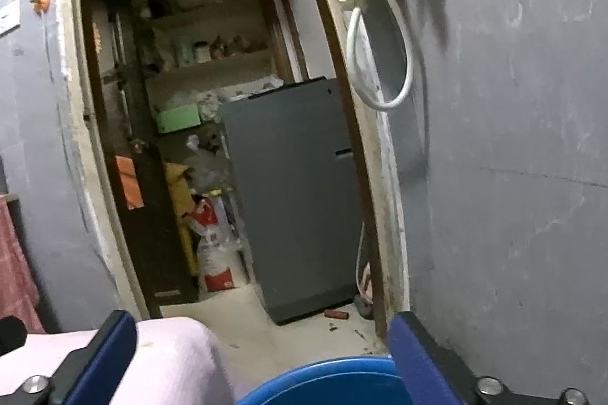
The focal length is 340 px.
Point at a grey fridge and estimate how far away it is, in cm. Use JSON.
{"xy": [288, 145], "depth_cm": 116.2}
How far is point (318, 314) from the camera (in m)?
1.31
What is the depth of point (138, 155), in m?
1.55
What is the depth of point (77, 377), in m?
0.07
